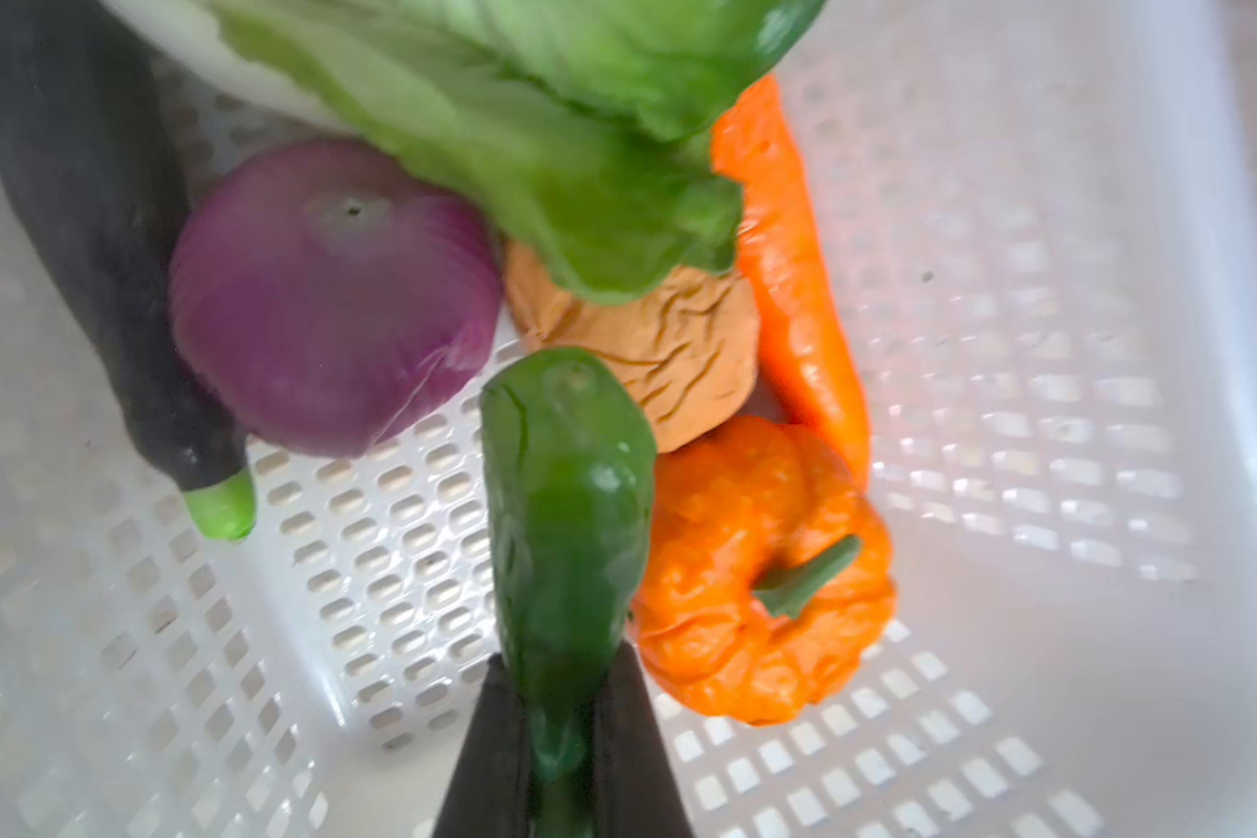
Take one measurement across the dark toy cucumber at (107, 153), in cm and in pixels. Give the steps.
Actual size ≈ 3.9 cm
Opposite edges: (9, 205), (164, 124)
Size in the image = sqrt((164 - 9)^2 + (205 - 124)^2) = 175 px
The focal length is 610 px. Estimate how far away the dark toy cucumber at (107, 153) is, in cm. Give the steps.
Depth = focal length * actual size / size in the image = 610 * 3.9 / 175 = 13.6 cm
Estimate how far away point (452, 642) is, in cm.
20.0
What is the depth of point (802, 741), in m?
0.174
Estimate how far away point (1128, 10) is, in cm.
11.5
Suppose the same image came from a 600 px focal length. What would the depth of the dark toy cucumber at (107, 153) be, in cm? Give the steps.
Depth = focal length * actual size / size in the image = 600 * 3.9 / 175 = 13.4 cm
